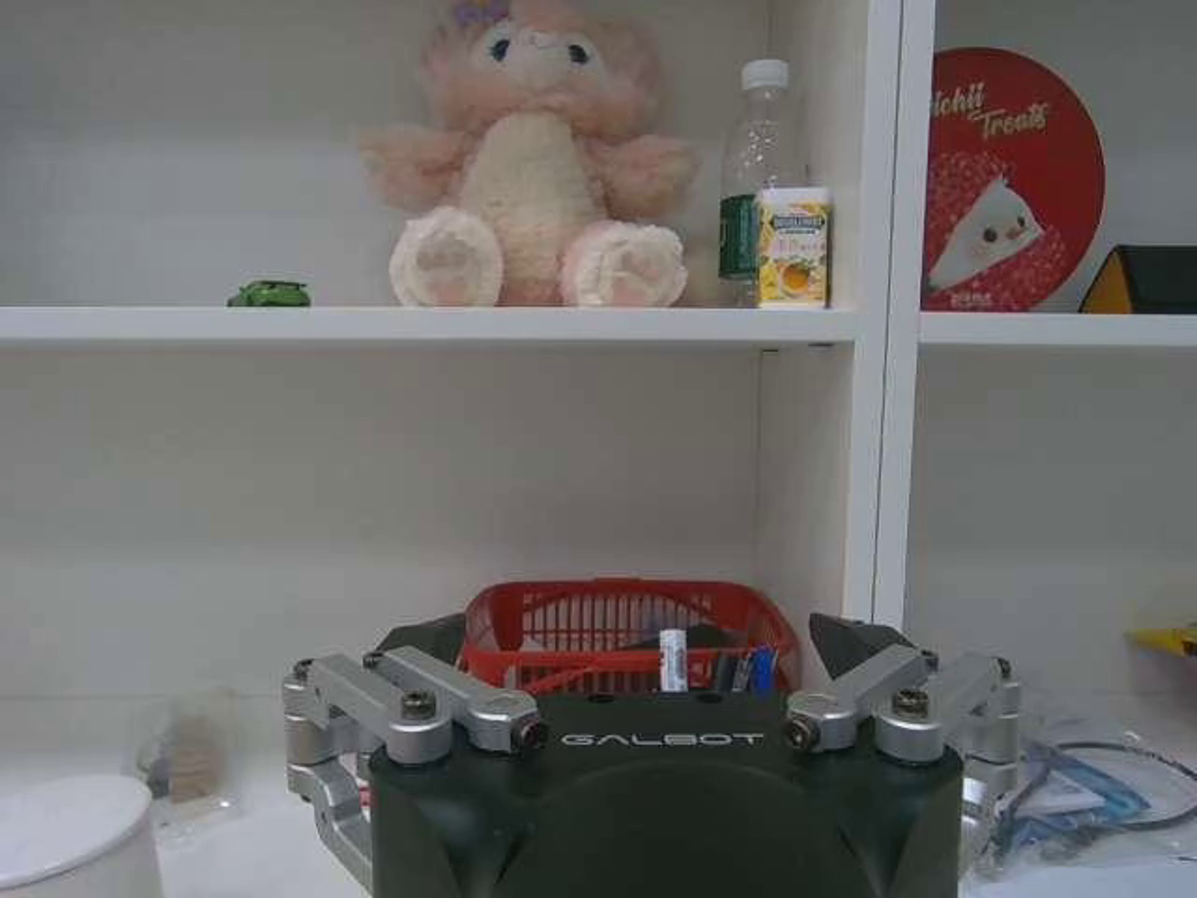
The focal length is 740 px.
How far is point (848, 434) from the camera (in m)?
0.449
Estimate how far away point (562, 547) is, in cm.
69.2
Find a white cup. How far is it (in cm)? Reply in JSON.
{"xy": [77, 837], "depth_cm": 34.2}
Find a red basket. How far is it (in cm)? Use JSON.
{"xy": [537, 637], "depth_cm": 68.2}
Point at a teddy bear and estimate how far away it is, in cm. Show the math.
Location: (537, 182)
Endpoints: (363, 153), (694, 153)
Size in the image = 694 - 363 = 331 px
Real size ≈ 24.6 cm
Distance from the camera = focal length * real size / size in the image = 740 * 24.6 / 331 = 55.0 cm
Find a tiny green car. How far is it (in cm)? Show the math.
Location: (264, 294)
Endpoints: (238, 293), (305, 293)
Size in the image = 305 - 238 = 67 px
Real size ≈ 4.5 cm
Distance from the camera = focal length * real size / size in the image = 740 * 4.5 / 67 = 49.7 cm
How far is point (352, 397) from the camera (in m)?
0.671
